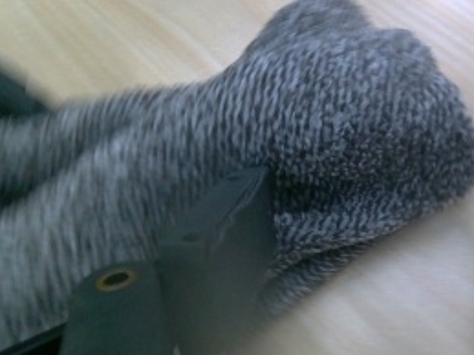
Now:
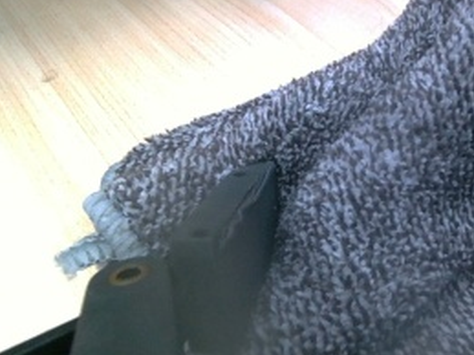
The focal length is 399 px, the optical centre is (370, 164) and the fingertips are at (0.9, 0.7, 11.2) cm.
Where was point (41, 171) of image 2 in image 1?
out of view
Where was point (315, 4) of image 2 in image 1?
[223, 32]
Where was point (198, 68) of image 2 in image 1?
[104, 87]
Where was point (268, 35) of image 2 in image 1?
[175, 60]
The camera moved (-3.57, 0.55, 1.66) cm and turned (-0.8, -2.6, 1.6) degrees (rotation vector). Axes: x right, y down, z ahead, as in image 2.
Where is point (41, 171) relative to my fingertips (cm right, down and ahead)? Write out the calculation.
In image 1: out of view, so can't triangulate
Depth by eye ≈ 12.9 cm
Right of the camera ≈ -10.8 cm
Down from the camera ≈ 0.2 cm
From the fingertips = (right, down, depth) - fingertips = (-10.8, 0.2, 12.9) - (0.9, 0.7, 11.2) = (-11.7, -0.5, 1.7) cm
If I closed now, would that point be between the fingertips? no
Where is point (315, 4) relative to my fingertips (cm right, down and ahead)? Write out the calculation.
In image 1: (223, 32)
Lens distortion: small
Without the rotation = (223, 32) rotated by (0.8, 2.6, -1.6) degrees = (239, 32)
Disparity in x = 239 - 315 = -76 px
Pixels from centre = 239 - 370 = -131 px
Depth = (focal length × move right - pixels from centre × move ahead) / disparity = (399 × (-3.57) - (-131) × 1.66) / (-76) = (-1424.43 - (-217.46)) / (-76) = -1206.97 / (-76) = 15.9 cm
Right of the camera = (x - centre x) × depth / focal length = (315 - 370) × 15.9 / 399 = -2.2 cm
Down from the camera = (y - centre y) × depth / focal length = (4 - 164) × 15.9 / 399 = -6.4 cm
From the fingertips = (right, down, depth) - fingertips = (-2.2, -6.4, 15.9) - (0.9, 0.7, 11.2) = (-3.1, -7.1, 4.7) cm
If I closed now, would that point be between the fingertips? no
